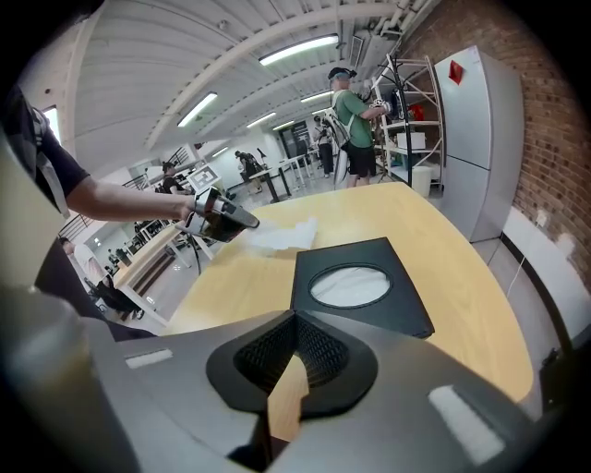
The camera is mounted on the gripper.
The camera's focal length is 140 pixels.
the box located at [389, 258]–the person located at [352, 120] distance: 153 centimetres.
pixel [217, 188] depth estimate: 27 centimetres.
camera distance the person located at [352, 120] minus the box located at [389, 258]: 87 centimetres.
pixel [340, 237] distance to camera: 29 centimetres.
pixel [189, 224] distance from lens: 25 centimetres.
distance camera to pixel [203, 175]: 26 centimetres.
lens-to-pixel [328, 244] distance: 28 centimetres.
